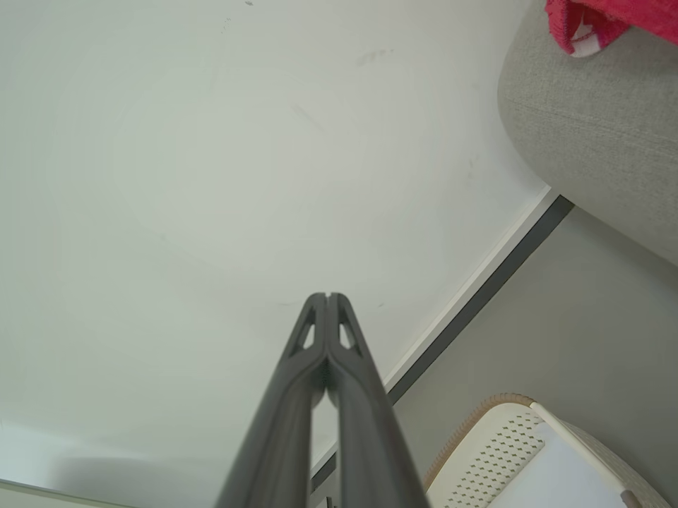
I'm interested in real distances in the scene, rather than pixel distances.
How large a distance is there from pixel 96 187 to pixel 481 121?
1.831ft

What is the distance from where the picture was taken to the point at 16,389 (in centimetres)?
59.0

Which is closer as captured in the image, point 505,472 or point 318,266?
point 505,472

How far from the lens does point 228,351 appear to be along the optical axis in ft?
2.04

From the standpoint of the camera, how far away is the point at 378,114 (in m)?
0.48

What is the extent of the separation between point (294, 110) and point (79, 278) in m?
0.42

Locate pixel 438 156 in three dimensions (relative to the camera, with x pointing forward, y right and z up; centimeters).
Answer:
(52.1, 14.8, 14.6)

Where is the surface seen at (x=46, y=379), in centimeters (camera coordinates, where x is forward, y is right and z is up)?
(59.3, -52.3, -22.5)

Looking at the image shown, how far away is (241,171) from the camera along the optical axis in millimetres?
509

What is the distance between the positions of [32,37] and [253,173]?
30.5 centimetres

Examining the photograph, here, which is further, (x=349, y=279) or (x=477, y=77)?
(x=349, y=279)

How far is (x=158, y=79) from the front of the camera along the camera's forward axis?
1.425 ft

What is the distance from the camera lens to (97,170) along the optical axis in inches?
18.63

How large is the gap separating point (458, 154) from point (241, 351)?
493 millimetres

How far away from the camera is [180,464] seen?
0.73 m

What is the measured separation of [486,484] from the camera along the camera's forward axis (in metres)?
0.44

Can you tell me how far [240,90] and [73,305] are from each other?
428 millimetres

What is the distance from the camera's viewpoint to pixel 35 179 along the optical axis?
466 mm

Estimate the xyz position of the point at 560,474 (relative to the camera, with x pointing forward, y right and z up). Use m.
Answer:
(0.389, 0.251, -0.251)

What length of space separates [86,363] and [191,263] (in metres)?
0.27
